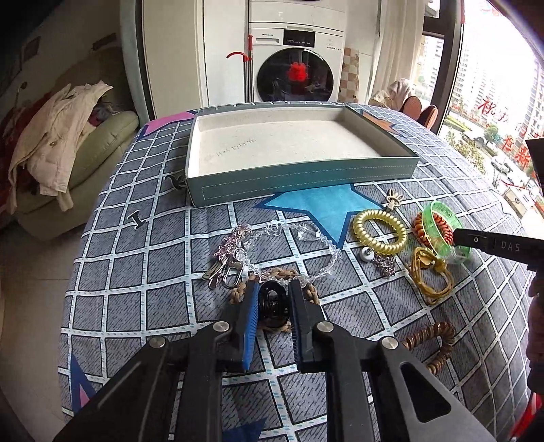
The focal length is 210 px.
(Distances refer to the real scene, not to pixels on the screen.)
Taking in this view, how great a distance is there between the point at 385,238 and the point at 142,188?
0.287 m

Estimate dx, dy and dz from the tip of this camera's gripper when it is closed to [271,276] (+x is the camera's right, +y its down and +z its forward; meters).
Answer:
(-0.002, -0.003, 0.019)

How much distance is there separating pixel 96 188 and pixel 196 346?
1.022 metres

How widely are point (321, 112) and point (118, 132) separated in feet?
2.692

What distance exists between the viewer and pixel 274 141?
289 mm

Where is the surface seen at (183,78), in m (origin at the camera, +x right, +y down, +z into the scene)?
(-0.436, -0.740, 0.736)

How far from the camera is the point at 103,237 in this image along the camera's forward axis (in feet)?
0.576

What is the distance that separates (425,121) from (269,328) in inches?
47.95

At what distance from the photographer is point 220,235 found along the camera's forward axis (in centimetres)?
17.7

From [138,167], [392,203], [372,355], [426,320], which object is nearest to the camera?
[372,355]

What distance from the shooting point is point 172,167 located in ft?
0.831

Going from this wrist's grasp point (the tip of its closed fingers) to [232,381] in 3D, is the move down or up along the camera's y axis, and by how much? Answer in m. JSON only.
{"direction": "down", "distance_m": 0.056}

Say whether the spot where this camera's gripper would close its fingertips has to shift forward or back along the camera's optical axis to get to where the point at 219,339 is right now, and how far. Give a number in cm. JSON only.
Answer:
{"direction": "back", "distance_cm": 6.2}

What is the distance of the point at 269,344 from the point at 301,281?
0.164ft

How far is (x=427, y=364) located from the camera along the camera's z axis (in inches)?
3.86

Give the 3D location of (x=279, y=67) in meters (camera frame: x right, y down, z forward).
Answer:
(0.030, -1.004, 0.988)

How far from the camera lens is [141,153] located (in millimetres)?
293

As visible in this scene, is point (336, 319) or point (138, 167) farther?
point (138, 167)

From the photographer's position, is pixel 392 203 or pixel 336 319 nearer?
pixel 336 319

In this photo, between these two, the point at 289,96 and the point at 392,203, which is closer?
the point at 392,203

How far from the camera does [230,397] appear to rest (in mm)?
97

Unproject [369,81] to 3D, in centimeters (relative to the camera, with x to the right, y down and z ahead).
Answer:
(75.3, -119.6, 121.1)

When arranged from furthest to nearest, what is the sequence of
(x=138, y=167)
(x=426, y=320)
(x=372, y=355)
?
(x=138, y=167), (x=426, y=320), (x=372, y=355)

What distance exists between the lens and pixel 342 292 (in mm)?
145

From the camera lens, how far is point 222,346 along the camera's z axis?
0.067 meters

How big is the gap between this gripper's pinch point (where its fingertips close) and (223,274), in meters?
0.044

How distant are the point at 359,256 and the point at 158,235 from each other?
0.598ft
